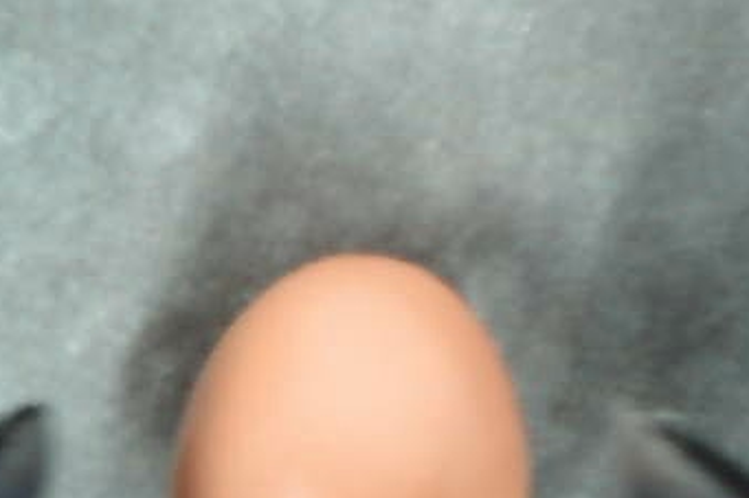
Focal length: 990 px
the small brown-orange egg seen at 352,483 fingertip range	3 cm
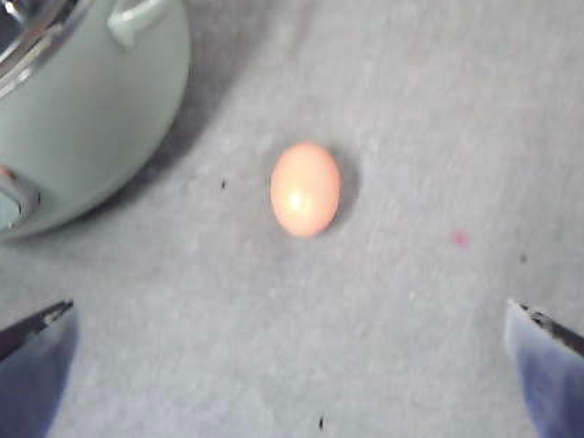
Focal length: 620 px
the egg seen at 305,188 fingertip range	24 cm
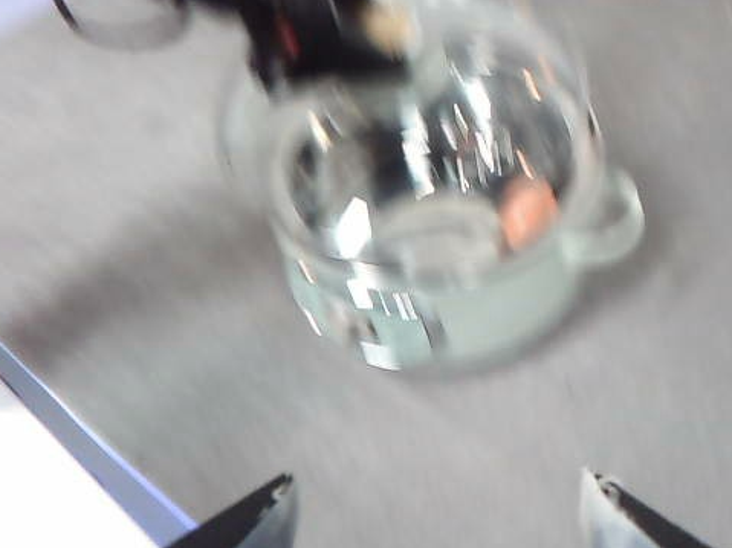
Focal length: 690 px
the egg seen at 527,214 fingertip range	42 cm
